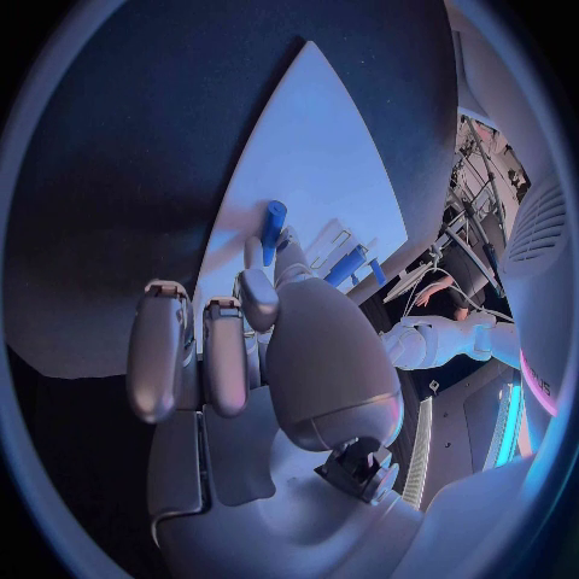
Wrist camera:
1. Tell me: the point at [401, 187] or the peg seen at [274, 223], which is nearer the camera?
the peg seen at [274, 223]
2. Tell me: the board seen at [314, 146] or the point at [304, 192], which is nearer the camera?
the board seen at [314, 146]
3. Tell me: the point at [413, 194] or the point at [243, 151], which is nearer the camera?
the point at [243, 151]
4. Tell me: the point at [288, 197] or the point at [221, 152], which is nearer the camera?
the point at [221, 152]
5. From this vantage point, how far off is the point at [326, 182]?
approximately 4.7in
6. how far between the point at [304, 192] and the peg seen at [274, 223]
approximately 1.3in
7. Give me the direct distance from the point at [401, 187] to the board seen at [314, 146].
approximately 5.9in
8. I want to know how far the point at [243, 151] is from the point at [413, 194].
approximately 9.7in
